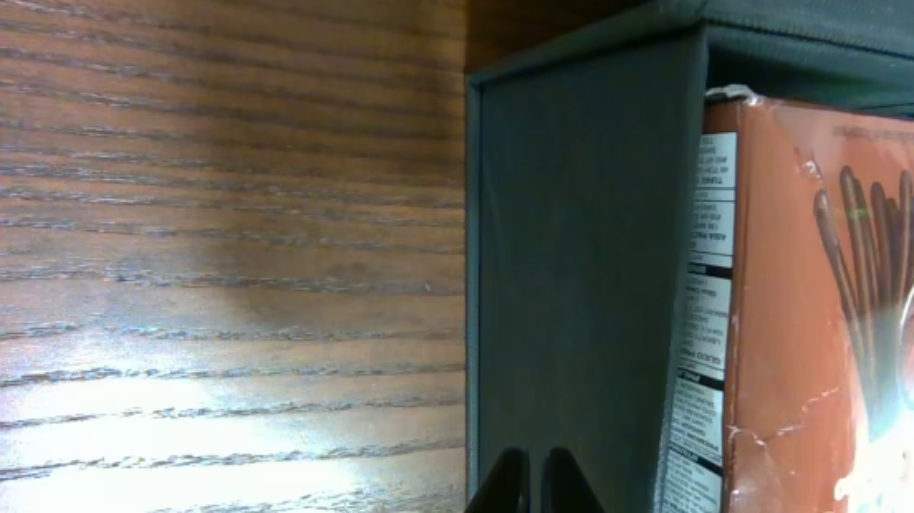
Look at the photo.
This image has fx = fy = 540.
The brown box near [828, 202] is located 67mm from the end effector's fingertips.
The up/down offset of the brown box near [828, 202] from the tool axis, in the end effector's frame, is 48mm up.
